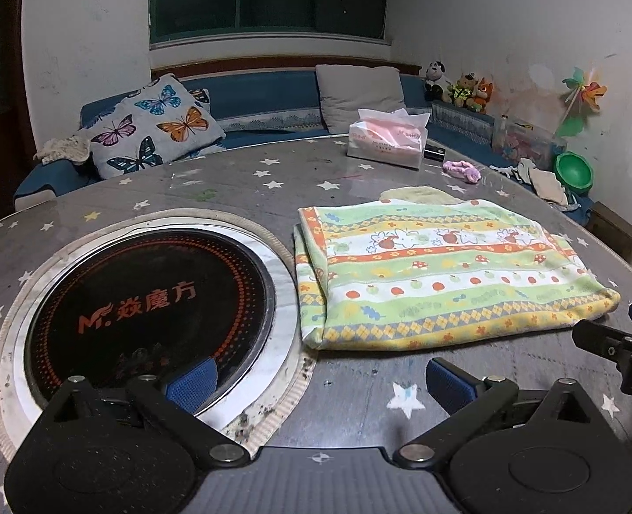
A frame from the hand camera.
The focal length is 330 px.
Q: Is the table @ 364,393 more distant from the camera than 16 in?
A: no
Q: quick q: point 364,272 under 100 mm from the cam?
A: no
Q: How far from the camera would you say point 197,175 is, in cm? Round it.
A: About 45 cm.
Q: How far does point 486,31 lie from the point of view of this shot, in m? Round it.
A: Its depth is about 1.61 m.
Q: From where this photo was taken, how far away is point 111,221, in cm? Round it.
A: It's roughly 35 cm from the lens.
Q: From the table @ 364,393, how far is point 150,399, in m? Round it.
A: Around 0.14 m, point to point.
